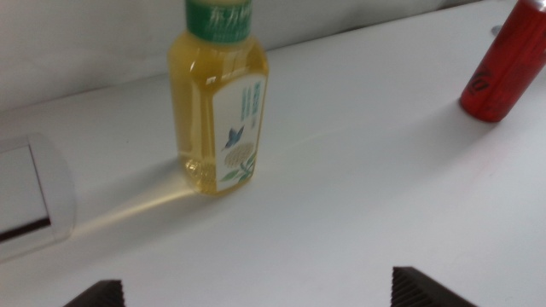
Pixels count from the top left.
The distance of the grey-rimmed panel at (26, 200) from the bottle at (217, 101) is about 0.194 meters.
Measured from the camera, the grey-rimmed panel at (26, 200) is 0.320 meters away.
The z-distance from the camera to the bottle at (217, 101) is 0.257 meters.
From where the picture was taken, the spot at (255, 234) is about 0.319 meters away.
From the look of it, the spot at (191, 182) is 0.344 meters from the camera.
From the camera's viewpoint, the farther of the spot at (365, 50) and the spot at (519, 264) is the spot at (365, 50).
